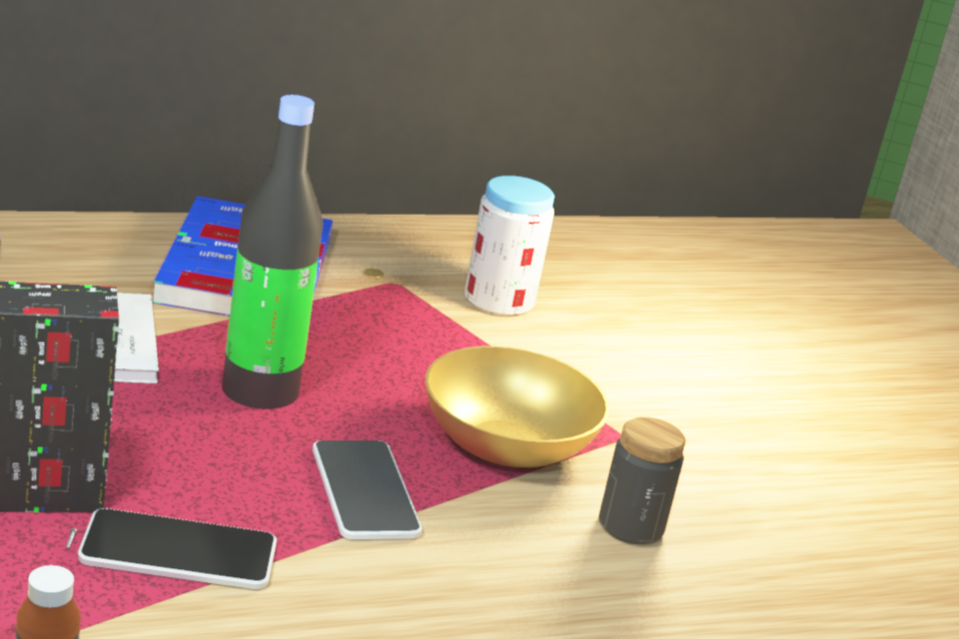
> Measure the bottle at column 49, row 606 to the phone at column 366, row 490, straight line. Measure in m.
0.40
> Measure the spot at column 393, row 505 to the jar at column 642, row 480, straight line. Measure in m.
0.22
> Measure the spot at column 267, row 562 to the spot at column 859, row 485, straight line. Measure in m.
0.63
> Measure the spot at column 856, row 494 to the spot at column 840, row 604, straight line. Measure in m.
0.20
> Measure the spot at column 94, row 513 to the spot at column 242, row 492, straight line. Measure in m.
0.14
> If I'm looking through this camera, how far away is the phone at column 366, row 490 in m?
1.49
